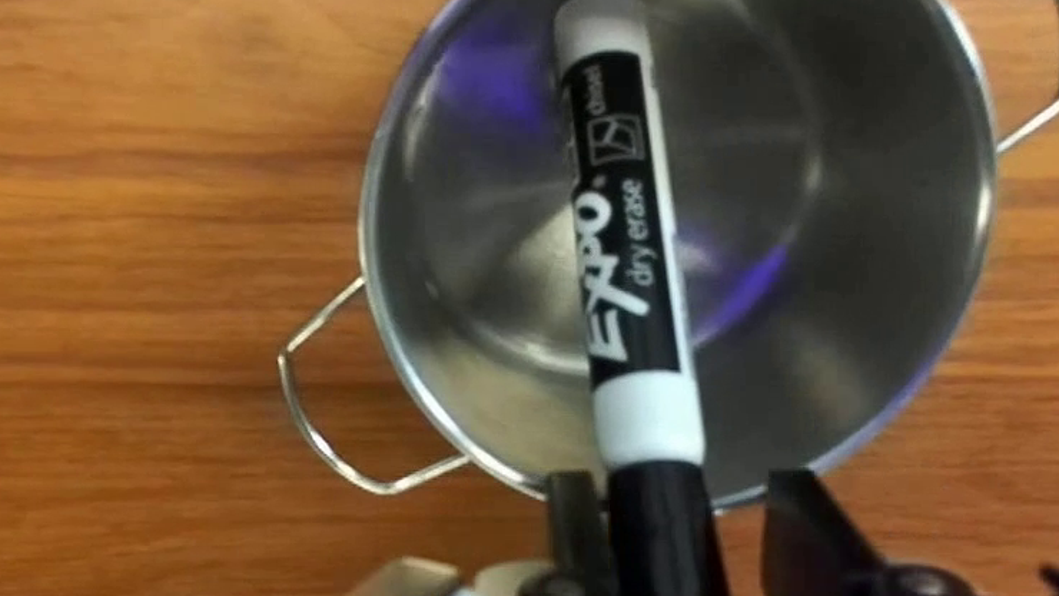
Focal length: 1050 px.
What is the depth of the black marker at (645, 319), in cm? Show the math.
Physical size ≈ 1.5 cm
Opposite edges: (585, 328), (684, 314)
Size in pixels = √((684 - 585)² + (328 - 314)²) = 100 px
Distance = focal length · physical size / size in pixels = 1050 · 1.5 / 100 = 15.8 cm
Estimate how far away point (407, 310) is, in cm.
16.8
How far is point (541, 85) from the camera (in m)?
0.195
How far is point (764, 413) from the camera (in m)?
0.181
